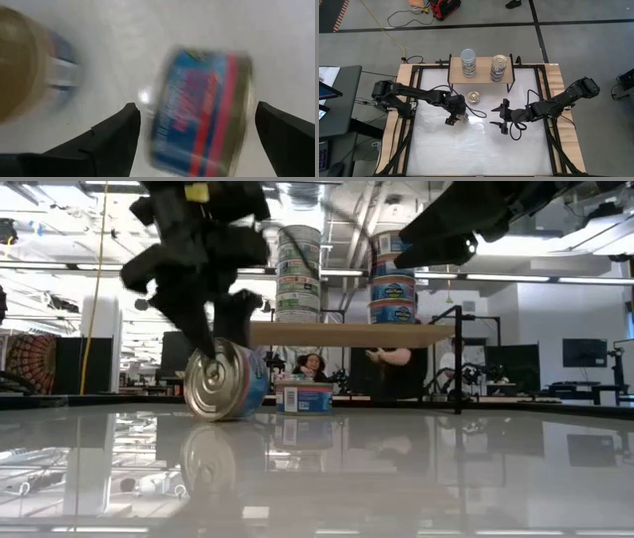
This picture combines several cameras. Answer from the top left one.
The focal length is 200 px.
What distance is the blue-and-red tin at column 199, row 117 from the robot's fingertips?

The gap is 1 cm.

